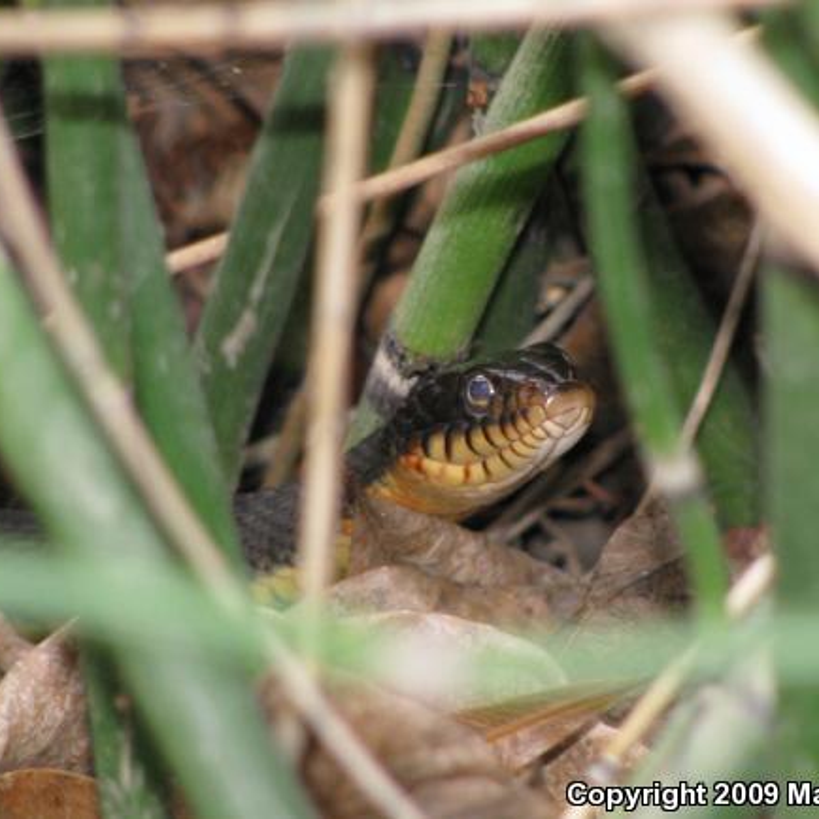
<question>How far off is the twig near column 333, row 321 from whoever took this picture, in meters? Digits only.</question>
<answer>0.330</answer>
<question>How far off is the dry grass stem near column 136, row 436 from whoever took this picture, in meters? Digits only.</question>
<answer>0.333</answer>
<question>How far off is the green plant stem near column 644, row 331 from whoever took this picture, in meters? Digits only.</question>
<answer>0.316</answer>
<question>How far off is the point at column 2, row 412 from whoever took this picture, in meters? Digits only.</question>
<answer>0.322</answer>
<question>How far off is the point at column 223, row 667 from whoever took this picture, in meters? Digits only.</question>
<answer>0.332</answer>
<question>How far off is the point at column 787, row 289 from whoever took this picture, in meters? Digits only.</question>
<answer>0.317</answer>
